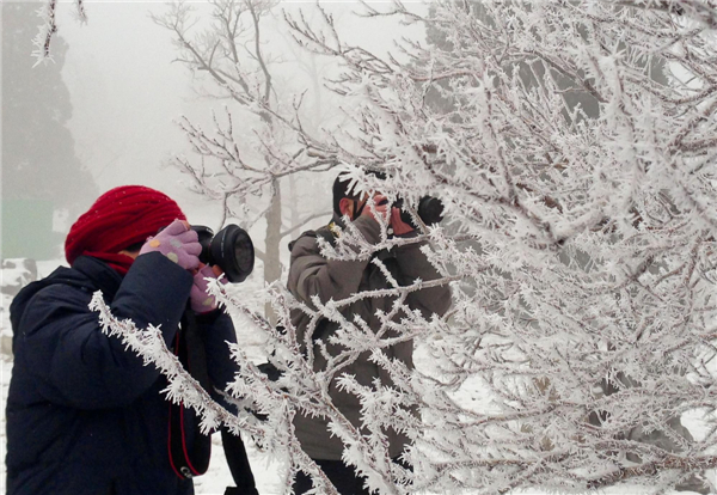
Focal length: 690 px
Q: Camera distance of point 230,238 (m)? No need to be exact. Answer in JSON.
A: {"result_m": 1.48}
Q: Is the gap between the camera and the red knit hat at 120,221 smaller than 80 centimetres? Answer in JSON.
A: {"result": false}
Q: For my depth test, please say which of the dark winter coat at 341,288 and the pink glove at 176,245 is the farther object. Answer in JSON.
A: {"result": "dark winter coat"}
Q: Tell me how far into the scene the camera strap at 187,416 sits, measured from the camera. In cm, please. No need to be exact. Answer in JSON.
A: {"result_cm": 144}
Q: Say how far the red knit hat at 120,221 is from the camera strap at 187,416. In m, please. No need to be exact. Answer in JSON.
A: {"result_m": 0.44}
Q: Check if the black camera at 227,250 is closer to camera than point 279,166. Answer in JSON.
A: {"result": true}
